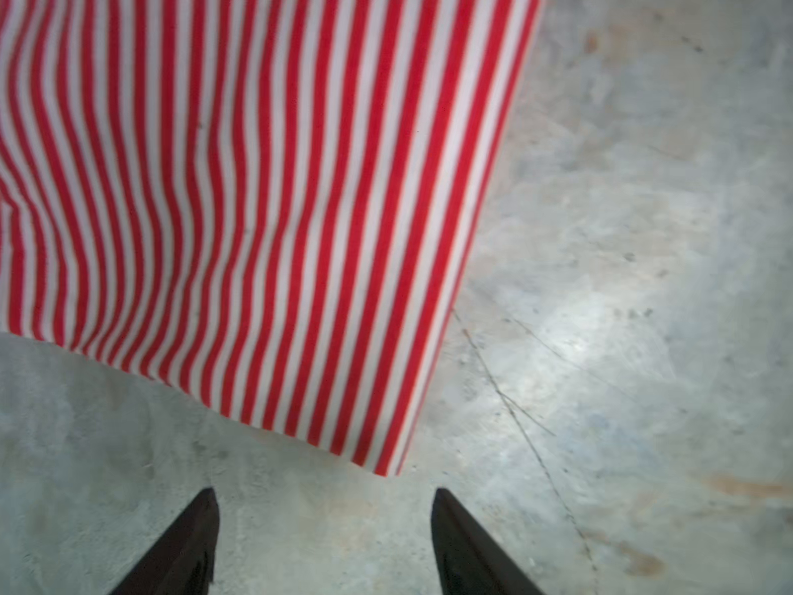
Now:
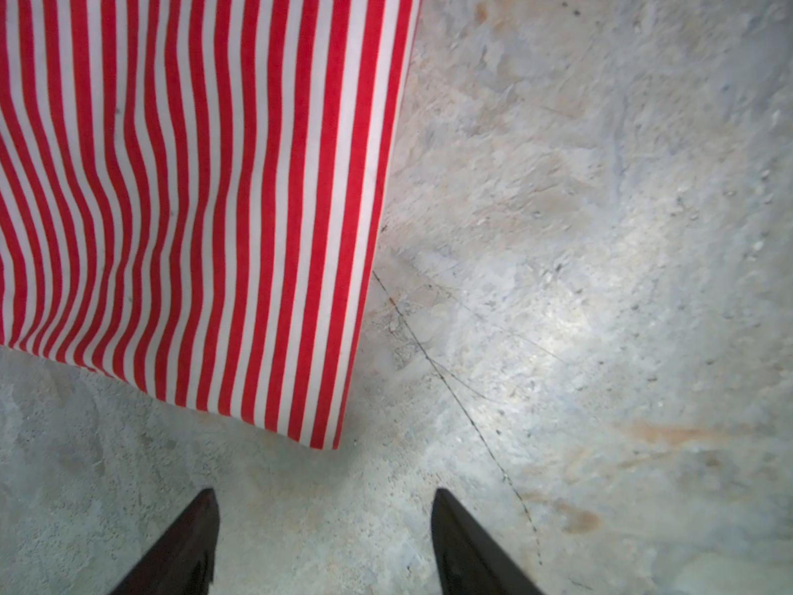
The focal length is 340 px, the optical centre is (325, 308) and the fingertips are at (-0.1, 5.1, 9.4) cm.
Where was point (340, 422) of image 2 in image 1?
[406, 449]
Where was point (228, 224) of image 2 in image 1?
[308, 246]
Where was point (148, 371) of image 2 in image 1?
[214, 386]
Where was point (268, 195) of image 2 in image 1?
[357, 220]
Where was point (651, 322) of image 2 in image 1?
[744, 375]
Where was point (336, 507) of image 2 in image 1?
[388, 529]
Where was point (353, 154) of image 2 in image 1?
[454, 186]
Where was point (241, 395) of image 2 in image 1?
[307, 416]
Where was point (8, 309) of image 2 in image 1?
[70, 313]
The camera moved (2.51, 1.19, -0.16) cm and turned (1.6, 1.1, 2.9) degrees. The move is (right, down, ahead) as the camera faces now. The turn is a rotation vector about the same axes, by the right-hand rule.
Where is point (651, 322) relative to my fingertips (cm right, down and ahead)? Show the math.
Same point in image 1: (744, 375)
Lens distortion: small
With the camera's turn undone = (744, 375) rotated by (-1.6, -1.1, -2.9) degrees = (733, 362)
Disparity in x = 733 - 651 = 82 px
Pixels from centre = 733 - 325 = 408 px
Depth = (focal length × move right - pixels from centre × move ahead) / disparity = (340 × 2.51 - 408 × (-0.16)) / 82 = (853.4 - (-65.28)) / 82 = 918.68 / 82 = 11.2 cm
Right of the camera = (x - centre x) × depth / focal length = (651 - 325) × 11.2 / 340 = 10.7 cm
Down from the camera = (y - centre y) × depth / focal length = (322 - 308) × 11.2 / 340 = 0.5 cm
From the fingertips = (right, down, depth) - fingertips = (10.7, 0.5, 11.2) - (-0.1, 5.1, 9.4) = (10.8, -4.6, 1.8) cm
Would closing now pinch that exact spot? no
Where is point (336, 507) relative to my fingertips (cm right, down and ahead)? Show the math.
Same point in image 1: (388, 529)
Lens distortion: small
With the camera's turn undone = (388, 529) rotated by (-1.6, -1.1, -2.9) degrees = (394, 539)
Disparity in x = 394 - 336 = 58 px
Pixels from centre = 394 - 325 = 69 px
Depth = (focal length × move right - pixels from centre × move ahead) / disparity = (340 × 2.51 - 69 × (-0.16)) / 58 = (853.4 - (-11.04)) / 58 = 864.44 / 58 = 14.9 cm
Right of the camera ≈ 0.5 cm
Down from the camera ≈ 8.1 cm
From the fingertips = (right, down, depth) - fingertips = (0.5, 8.1, 14.9) - (-0.1, 5.1, 9.4) = (0.6, 3.0, 5.5) cm
Would closing now pinch that exact spot? no
